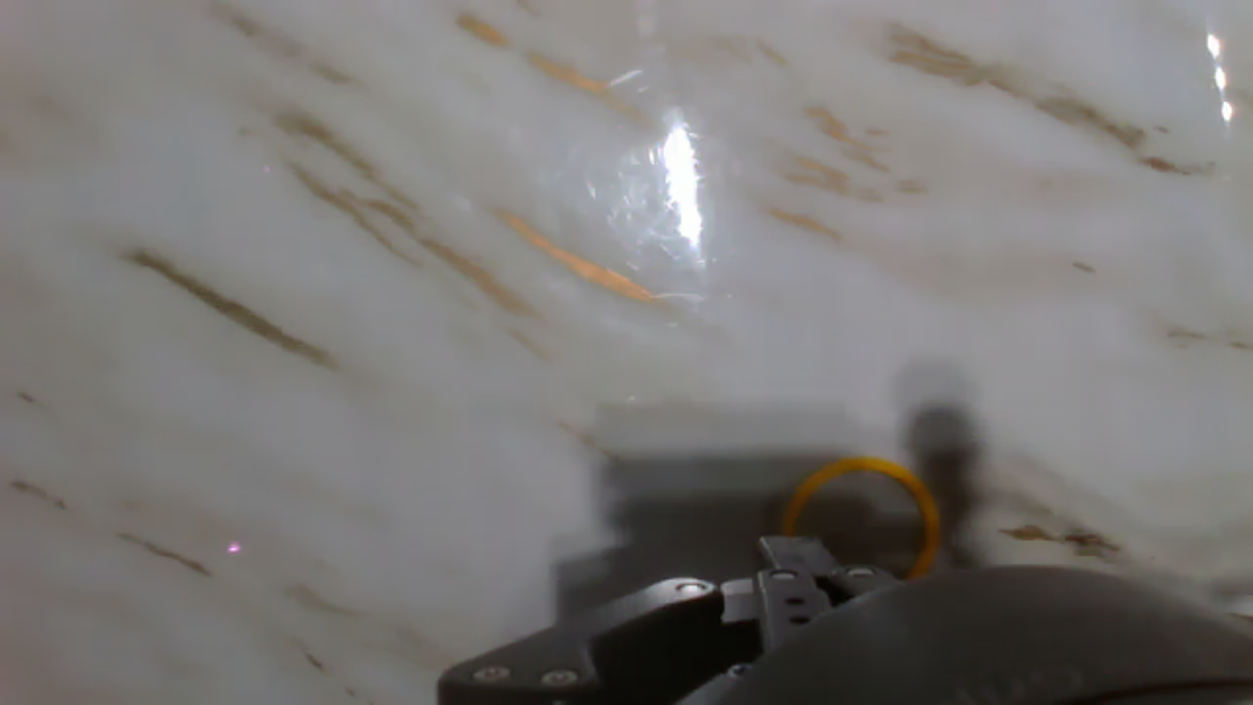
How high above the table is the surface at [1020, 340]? It's 0 millimeters up.
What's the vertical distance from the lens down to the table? It's 335 millimeters up.
